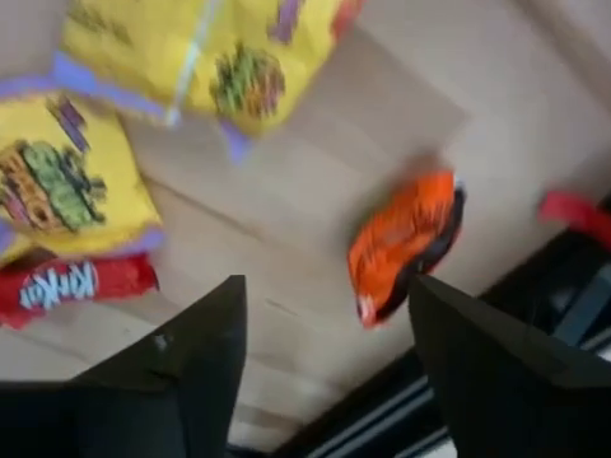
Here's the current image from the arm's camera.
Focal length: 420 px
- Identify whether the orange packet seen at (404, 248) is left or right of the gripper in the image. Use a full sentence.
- Horizontally, the orange packet seen at (404, 248) is offset from the gripper to the right.
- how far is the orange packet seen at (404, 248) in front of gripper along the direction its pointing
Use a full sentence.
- Measured along the approach axis, the fingertips are short of the orange packet seen at (404, 248) by 6.7 centimeters.
